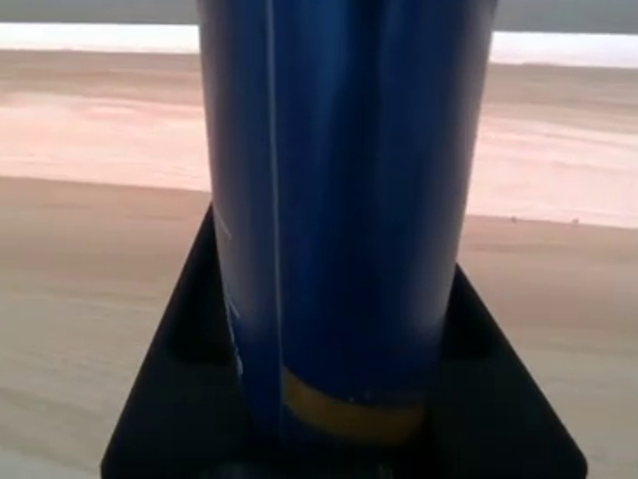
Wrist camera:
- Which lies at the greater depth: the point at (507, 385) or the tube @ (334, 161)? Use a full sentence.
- Ranking the point at (507, 385) and the tube @ (334, 161) by depth, the farther comes out as the point at (507, 385).
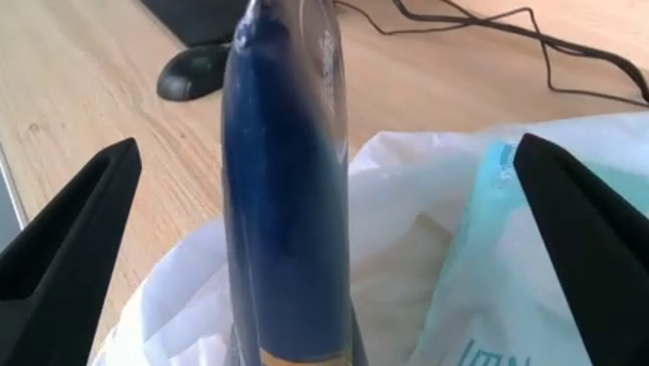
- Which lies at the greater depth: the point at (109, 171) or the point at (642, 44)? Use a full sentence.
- Ranking the point at (109, 171) and the point at (642, 44) by depth, the farther comes out as the point at (642, 44).
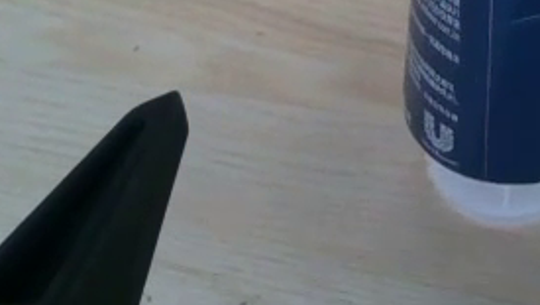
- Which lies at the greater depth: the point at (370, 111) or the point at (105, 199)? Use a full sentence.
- Ranking the point at (370, 111) and the point at (105, 199) by depth, the farther comes out as the point at (370, 111).
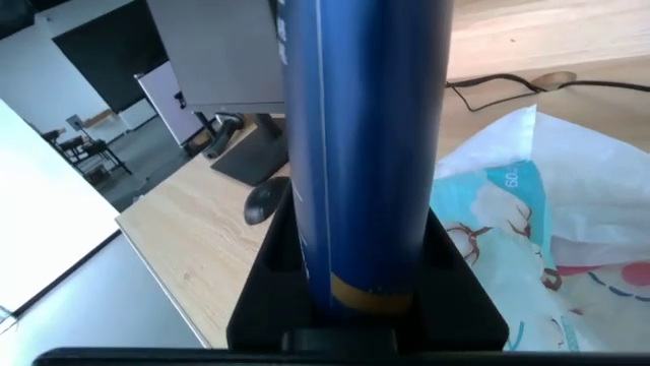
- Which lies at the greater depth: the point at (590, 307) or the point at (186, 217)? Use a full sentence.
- Ranking the point at (590, 307) and the point at (186, 217) by depth, the farther comes out as the point at (186, 217).
